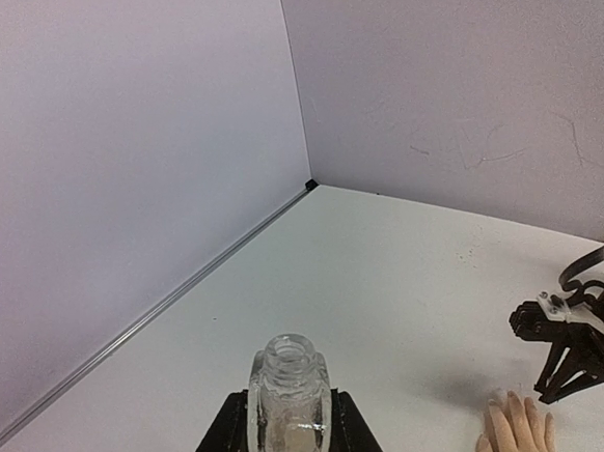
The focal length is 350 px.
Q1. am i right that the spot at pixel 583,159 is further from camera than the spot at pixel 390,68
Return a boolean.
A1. False

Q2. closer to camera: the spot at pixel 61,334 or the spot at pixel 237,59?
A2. The spot at pixel 61,334 is closer.

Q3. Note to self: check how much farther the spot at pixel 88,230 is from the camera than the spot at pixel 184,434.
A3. About 0.113 m.

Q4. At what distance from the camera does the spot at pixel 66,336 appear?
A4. The camera is 0.476 m from the spot at pixel 66,336.

